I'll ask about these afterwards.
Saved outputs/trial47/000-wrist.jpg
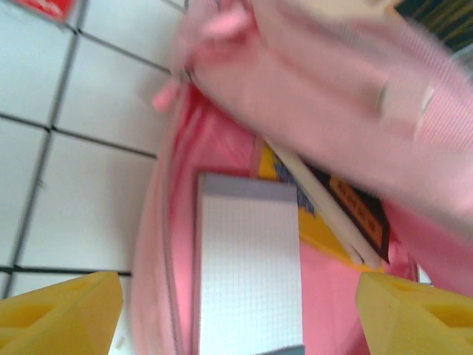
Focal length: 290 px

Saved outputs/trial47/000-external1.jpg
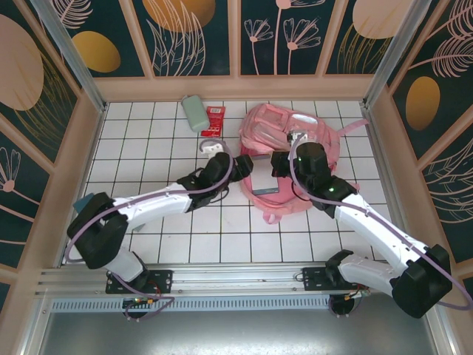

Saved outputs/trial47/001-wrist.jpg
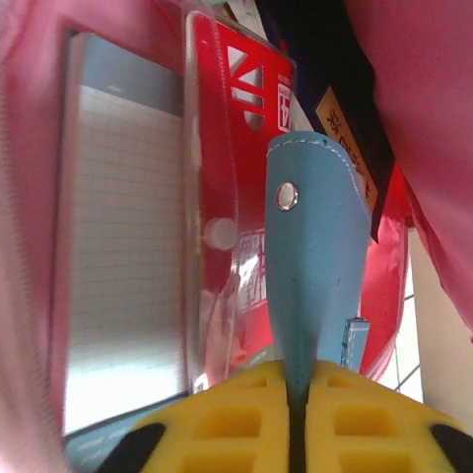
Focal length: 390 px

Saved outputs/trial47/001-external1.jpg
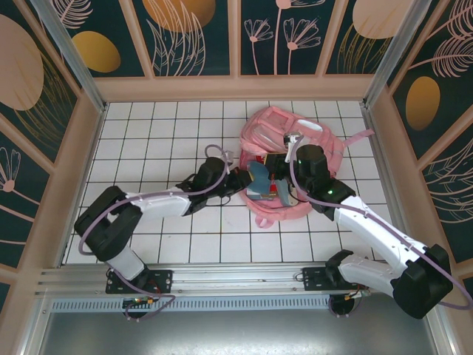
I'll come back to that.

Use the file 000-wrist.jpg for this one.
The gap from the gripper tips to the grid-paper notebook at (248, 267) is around 129 mm.
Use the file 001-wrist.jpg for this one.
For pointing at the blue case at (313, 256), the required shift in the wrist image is up.
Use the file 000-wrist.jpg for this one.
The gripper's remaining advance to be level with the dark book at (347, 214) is 163 mm.
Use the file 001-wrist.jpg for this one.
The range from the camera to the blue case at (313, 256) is 88 mm.
